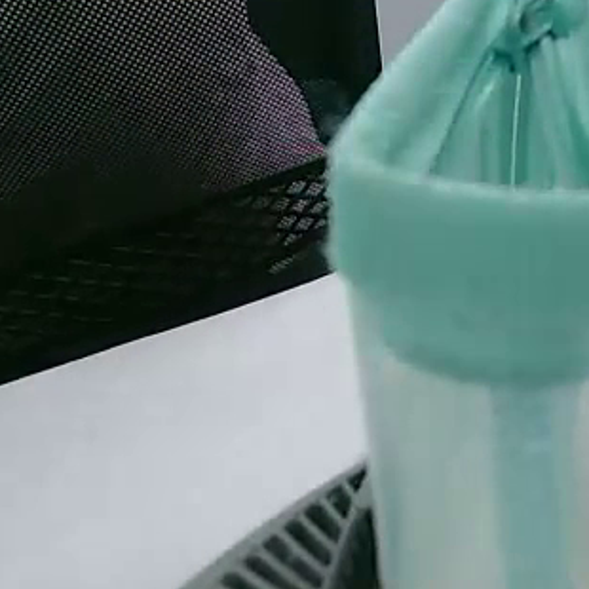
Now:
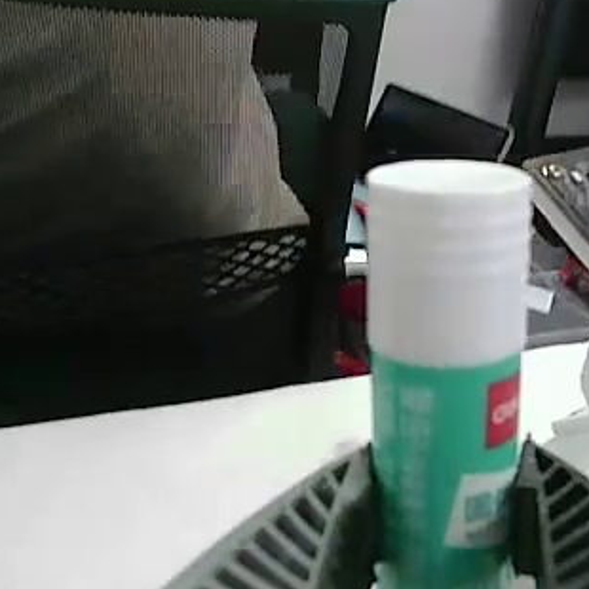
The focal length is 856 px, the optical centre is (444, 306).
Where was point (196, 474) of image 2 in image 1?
[229, 385]
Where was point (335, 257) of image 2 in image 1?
hidden
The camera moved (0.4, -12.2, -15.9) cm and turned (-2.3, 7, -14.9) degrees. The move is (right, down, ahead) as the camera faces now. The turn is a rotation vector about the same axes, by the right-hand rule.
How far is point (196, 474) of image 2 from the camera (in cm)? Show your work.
Same point in image 1: (229, 385)
Lens distortion: small
With the camera's turn undone = (229, 385) rotated by (2.3, -7, 14.9) degrees = (106, 279)
Shift in y = 279 − 474 = -195 px
Pixels from centre = 279 − 306 = -27 px
Depth = (focal length × move down − pixels from centre × move ahead) ÷ shift = (856 × (-12.2) − (-27) × (-15.9)) ÷ (-195) = (-10443.2 − 429.3) ÷ (-195) = -10872.5 ÷ (-195) = 55.8 cm
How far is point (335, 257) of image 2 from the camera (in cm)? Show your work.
Same point in image 1: hidden, so can't triangulate
Depth by eye ≈ 84.9 cm
